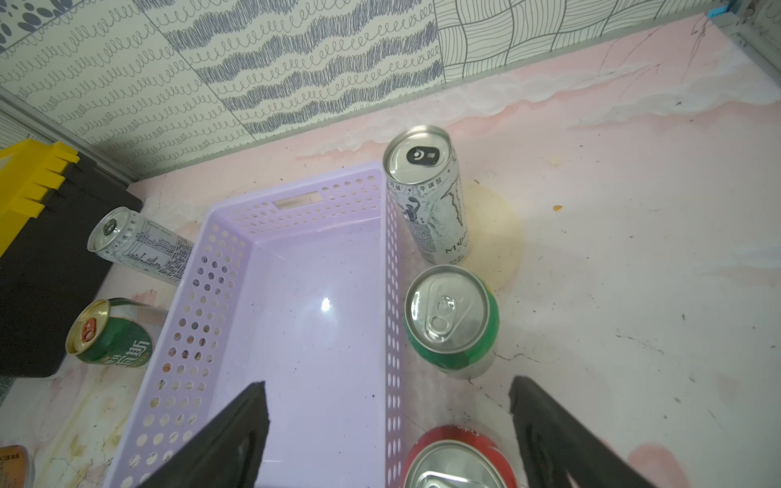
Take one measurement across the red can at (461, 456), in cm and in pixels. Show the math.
Real span ~ 5.2 cm
Edge pixels: (407, 456), (504, 456)
Apparent span = 504 - 407 = 97 px
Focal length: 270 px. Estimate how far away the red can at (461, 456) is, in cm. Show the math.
Depth = focal length * real span / apparent span = 270 * 5.2 / 97 = 14.5 cm
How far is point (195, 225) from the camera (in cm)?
50.8
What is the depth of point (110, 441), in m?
0.351
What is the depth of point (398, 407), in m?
0.235
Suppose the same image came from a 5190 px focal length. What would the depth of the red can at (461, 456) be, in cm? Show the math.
Depth = focal length * real span / apparent span = 5190 * 5.2 / 97 = 278.2 cm
